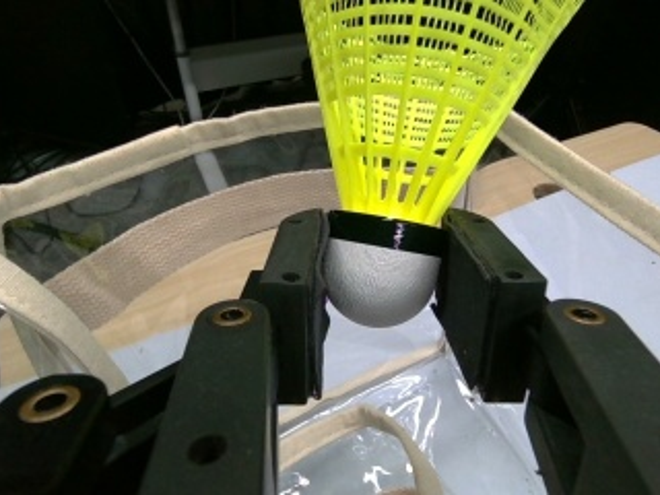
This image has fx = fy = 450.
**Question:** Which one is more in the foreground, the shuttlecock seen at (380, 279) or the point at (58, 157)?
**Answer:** The shuttlecock seen at (380, 279).

